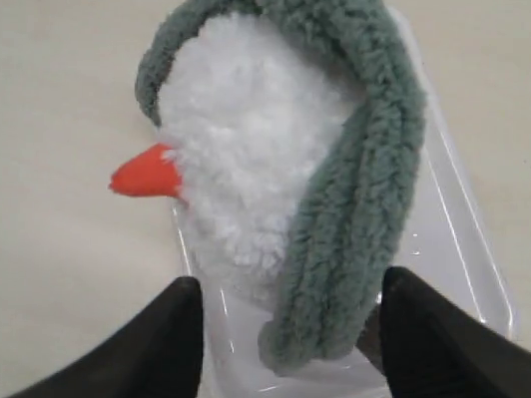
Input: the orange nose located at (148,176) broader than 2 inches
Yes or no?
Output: No.
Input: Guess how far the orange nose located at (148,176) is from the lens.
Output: The orange nose located at (148,176) sits about 7.0 inches away.
